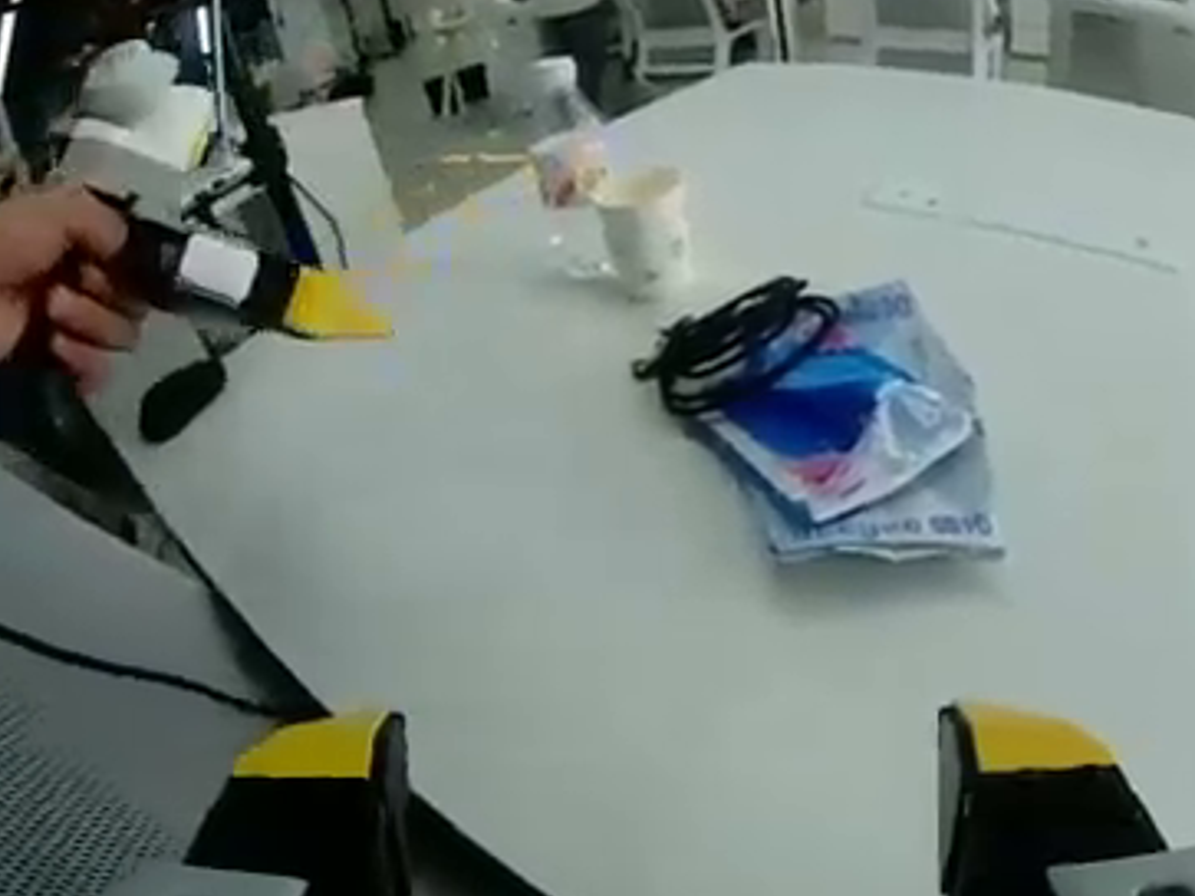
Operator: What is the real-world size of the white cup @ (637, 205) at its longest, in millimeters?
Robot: About 89 millimeters
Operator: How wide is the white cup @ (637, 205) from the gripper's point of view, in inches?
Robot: About 2.3 inches
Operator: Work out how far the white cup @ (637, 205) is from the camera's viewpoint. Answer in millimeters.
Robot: About 468 millimeters
